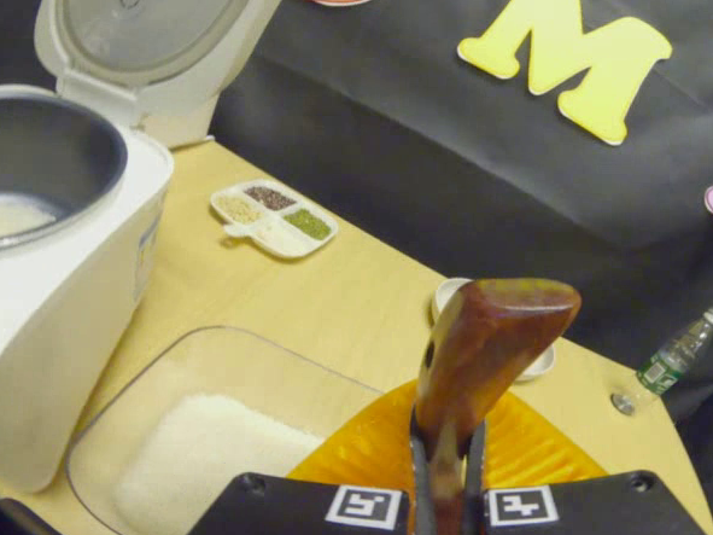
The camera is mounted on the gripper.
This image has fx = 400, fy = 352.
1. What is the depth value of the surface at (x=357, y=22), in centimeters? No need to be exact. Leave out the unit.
58
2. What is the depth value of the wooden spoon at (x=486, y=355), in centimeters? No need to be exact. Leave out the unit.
8
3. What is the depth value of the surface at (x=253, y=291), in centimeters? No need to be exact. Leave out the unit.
41
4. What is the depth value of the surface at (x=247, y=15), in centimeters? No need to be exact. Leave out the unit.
20
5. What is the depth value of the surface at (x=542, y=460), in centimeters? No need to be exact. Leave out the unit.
8
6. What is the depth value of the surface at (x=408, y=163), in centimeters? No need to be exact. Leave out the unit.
67
